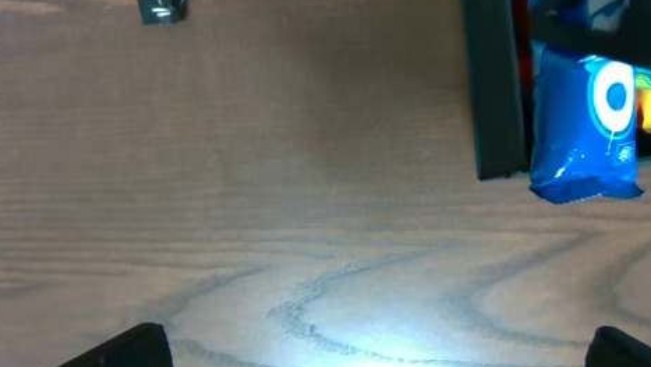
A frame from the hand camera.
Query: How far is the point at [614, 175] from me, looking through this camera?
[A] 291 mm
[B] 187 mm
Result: [B] 187 mm
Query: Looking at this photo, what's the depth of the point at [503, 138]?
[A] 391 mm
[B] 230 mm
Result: [B] 230 mm
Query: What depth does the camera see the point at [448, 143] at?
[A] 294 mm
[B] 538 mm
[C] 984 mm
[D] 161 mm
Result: [A] 294 mm
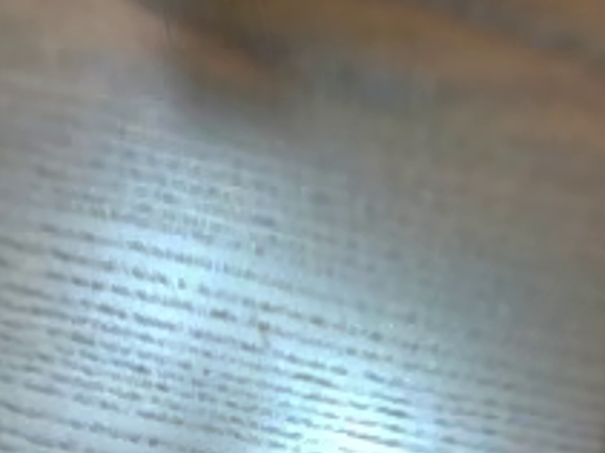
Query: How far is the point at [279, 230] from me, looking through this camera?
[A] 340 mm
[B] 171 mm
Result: [B] 171 mm
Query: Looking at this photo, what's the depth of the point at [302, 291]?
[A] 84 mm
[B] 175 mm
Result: [B] 175 mm
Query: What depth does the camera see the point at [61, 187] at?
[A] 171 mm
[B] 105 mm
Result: [A] 171 mm
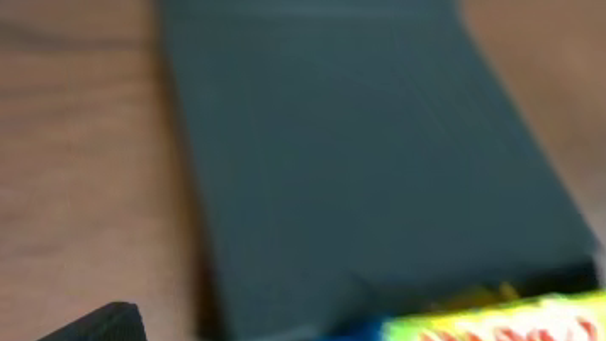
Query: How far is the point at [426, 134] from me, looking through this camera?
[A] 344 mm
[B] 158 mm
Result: [A] 344 mm
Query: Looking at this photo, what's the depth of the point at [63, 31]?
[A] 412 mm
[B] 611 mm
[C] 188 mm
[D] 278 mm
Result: [D] 278 mm
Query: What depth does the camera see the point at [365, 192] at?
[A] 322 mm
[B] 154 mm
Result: [A] 322 mm
